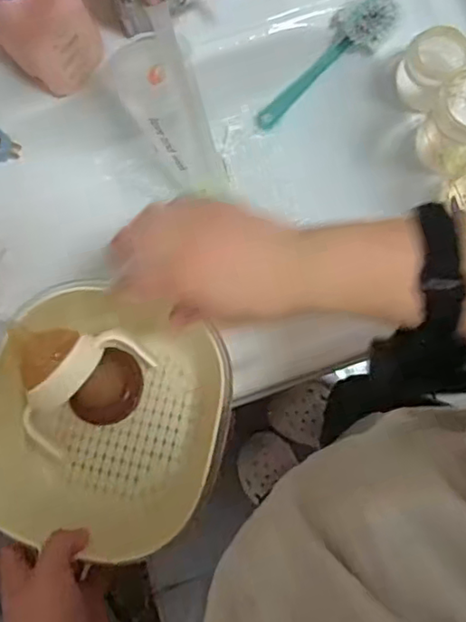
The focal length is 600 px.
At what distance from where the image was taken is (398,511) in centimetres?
26.3

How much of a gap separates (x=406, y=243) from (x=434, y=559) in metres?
0.183

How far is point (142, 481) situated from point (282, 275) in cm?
25.1

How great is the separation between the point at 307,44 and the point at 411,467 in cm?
52.9

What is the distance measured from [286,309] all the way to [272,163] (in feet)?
1.269

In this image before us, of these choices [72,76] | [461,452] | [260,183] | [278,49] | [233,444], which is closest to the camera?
[461,452]

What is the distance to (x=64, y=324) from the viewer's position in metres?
0.531

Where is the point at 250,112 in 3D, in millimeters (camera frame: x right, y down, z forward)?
(21, -241, 696)

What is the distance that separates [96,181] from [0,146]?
123 millimetres

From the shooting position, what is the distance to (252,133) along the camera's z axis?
2.325 feet

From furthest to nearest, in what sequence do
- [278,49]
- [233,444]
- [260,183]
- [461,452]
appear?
[260,183] > [278,49] > [233,444] > [461,452]

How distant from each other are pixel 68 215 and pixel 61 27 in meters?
0.235

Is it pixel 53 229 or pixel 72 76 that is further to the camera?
pixel 53 229

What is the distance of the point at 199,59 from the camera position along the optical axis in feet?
2.124

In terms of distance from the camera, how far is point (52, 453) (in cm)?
53.2

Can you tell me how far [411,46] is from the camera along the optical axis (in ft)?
1.748

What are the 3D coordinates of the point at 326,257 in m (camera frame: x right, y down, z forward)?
(0.059, -0.035, 0.375)

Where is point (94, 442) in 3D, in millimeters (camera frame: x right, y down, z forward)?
(-119, 110, 545)

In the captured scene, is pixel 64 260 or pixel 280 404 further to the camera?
pixel 64 260

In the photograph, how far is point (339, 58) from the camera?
2.088 feet

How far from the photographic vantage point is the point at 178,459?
0.536m

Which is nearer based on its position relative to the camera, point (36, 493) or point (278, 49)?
point (36, 493)

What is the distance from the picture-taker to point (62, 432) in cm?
54.4
